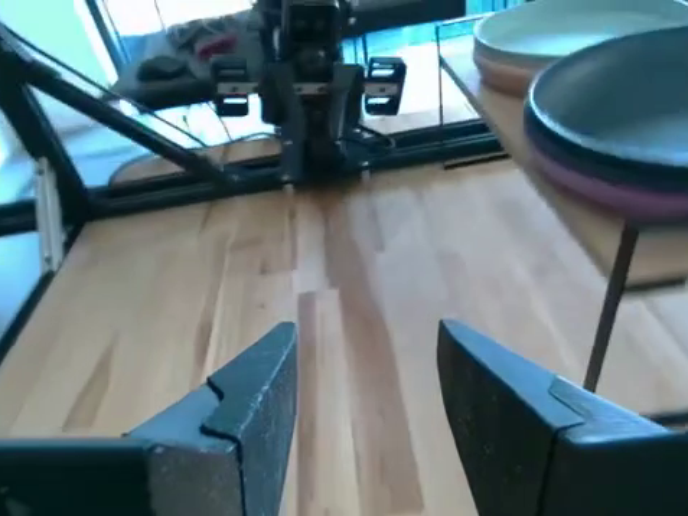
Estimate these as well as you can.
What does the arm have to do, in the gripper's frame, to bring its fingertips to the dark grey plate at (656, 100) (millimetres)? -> Right: 219 mm, up: 47 mm and forward: 244 mm.
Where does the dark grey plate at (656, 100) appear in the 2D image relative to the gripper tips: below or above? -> Above.
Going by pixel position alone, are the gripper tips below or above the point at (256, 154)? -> Below.
